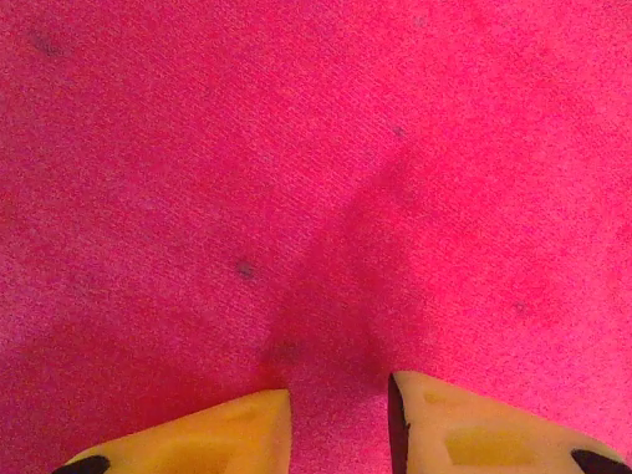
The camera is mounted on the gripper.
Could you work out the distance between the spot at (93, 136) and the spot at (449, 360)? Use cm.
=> 8.0 cm
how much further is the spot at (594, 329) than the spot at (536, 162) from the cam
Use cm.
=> 2.2 cm
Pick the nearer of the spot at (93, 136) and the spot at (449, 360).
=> The spot at (93, 136)
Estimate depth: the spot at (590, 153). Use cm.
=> 9.6 cm
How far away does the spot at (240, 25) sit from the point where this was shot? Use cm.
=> 6.9 cm
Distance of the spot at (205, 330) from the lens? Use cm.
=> 8.4 cm
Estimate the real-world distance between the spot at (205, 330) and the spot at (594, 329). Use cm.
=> 9.0 cm
